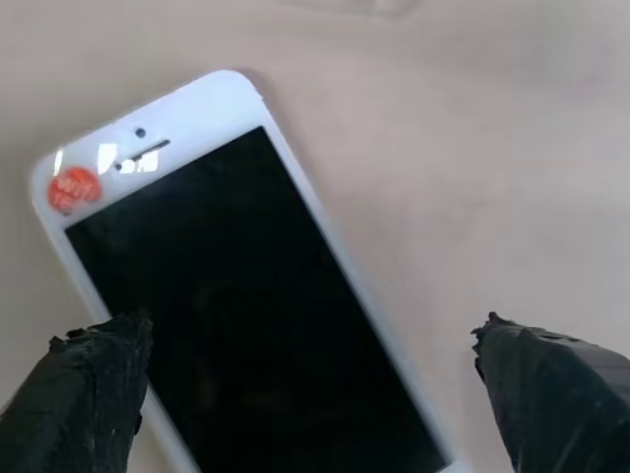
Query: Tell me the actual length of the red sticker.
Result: 12 millimetres
